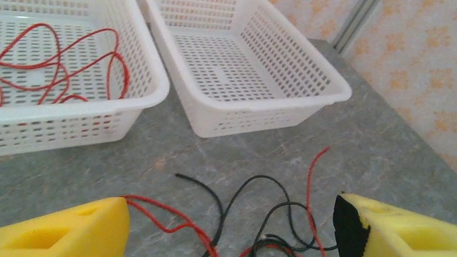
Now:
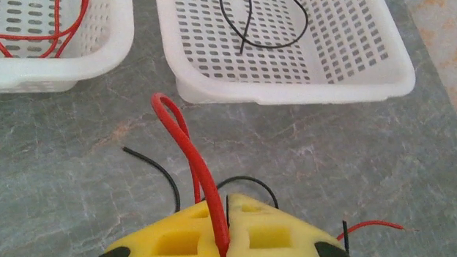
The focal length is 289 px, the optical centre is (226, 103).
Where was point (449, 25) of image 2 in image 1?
[378, 64]
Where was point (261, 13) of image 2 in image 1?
[238, 77]
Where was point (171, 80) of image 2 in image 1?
[187, 127]
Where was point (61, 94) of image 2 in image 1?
[115, 144]
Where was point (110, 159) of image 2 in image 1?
[157, 181]
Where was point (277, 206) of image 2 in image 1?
[285, 200]
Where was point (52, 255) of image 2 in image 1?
[131, 247]
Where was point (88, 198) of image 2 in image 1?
[147, 207]
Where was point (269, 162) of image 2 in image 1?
[270, 171]
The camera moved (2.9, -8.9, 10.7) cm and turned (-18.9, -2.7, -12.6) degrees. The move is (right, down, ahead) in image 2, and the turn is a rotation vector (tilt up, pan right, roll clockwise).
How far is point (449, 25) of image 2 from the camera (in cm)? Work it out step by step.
Same point in image 1: (378, 64)
Lens distortion: small
With the camera's turn undone = (378, 64) rotated by (18.9, 2.7, 12.6) degrees = (427, -1)
Parallax in y = -1 − 25 = -26 px
Pixels from centre = -1 − 103 = -104 px
Depth = (focal length × move down − pixels from centre × move ahead) / parallax = (289 × (-8.9) − (-104) × 10.7) / (-26) = (-2572.1 − (-1112.8)) / (-26) = -1459.3 / (-26) = 56.1 cm
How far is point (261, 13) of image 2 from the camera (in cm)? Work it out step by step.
Same point in image 1: (238, 77)
Lens distortion: small
With the camera's turn undone = (238, 77) rotated by (18.9, 2.7, 12.6) degrees = (270, -20)
Parallax in y = -20 − 13 = -33 px
Pixels from centre = -20 − 103 = -123 px
Depth = (focal length × move down − pixels from centre × move ahead) / parallax = (289 × (-8.9) − (-123) × 10.7) / (-33) = (-2572.1 − (-1316.1)) / (-33) = -1256 / (-33) = 38.1 cm
